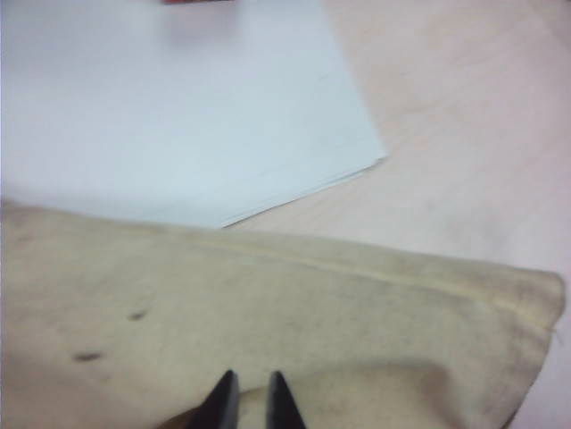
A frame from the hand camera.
For this image, determine the depth of the spot at pixel (128, 65). A rough figure will do.

28cm.

Camera-to-spot at pixel (70, 268) range? A rough figure will do.

20cm.

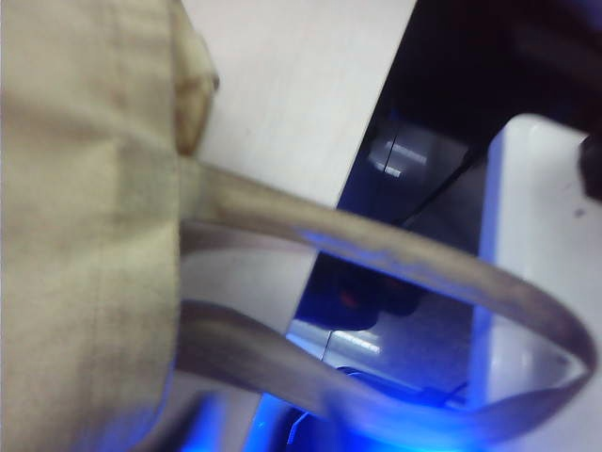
For this image, determine the depth of the spot at pixel (92, 85). A rough figure will do.

16cm.

Camera-to-spot at pixel (282, 77) range? A rough figure will do.

28cm.

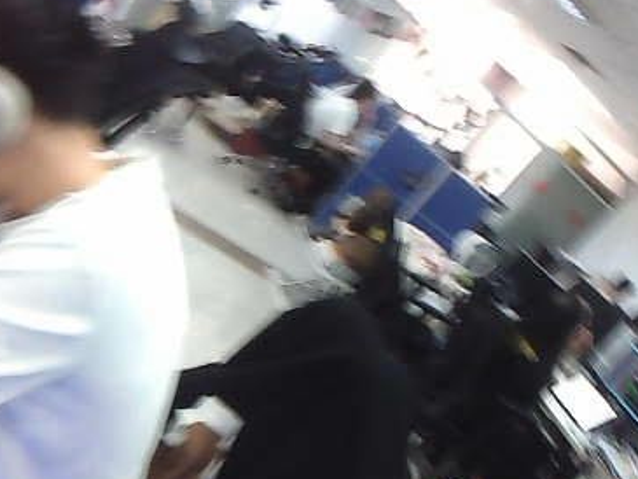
For this image, determine the depth of the spot at pixel (495, 76). A rough figure will do.

744cm.

Camera-to-spot at pixel (25, 76) range? A rough figure will do.

101cm.

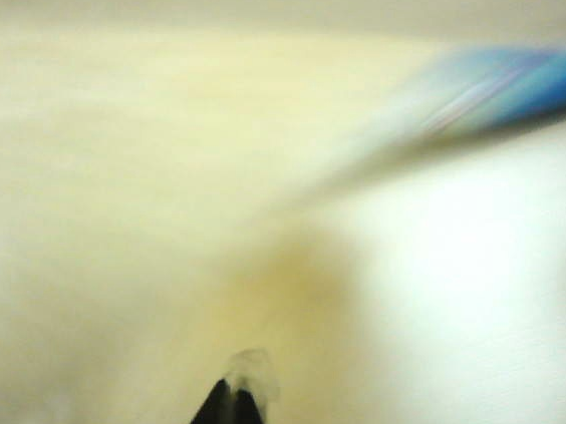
For this image, determine the depth of the spot at pixel (137, 213). A rough figure will do.

17cm.

Camera-to-spot at pixel (106, 72) range? A rough figure will do.

18cm.

